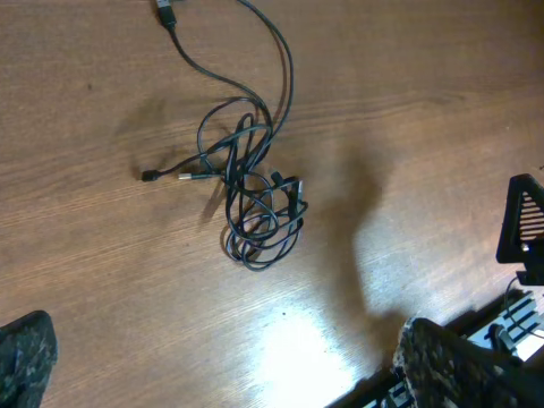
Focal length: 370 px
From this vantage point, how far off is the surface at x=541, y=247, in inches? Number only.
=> 13.4
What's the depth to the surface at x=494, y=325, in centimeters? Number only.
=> 54.6
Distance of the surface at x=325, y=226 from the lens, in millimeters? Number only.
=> 451
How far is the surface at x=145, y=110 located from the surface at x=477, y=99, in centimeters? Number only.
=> 53.7
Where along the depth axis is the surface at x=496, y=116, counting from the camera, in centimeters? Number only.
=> 64.8
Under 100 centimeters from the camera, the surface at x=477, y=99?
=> yes
